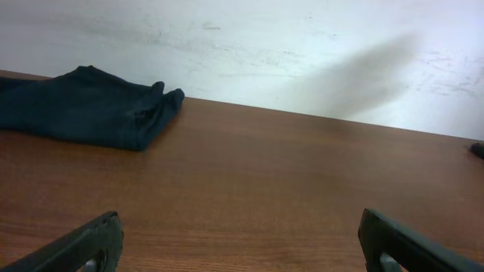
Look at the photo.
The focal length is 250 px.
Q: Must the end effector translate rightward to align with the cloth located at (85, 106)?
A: No.
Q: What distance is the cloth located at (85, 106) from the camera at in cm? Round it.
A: Approx. 41 centimeters.
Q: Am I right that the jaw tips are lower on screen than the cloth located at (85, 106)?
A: Yes.
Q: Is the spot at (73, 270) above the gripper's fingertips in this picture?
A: No.
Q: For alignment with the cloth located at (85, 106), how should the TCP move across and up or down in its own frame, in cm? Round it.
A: 26 centimeters left, 6 centimeters down.
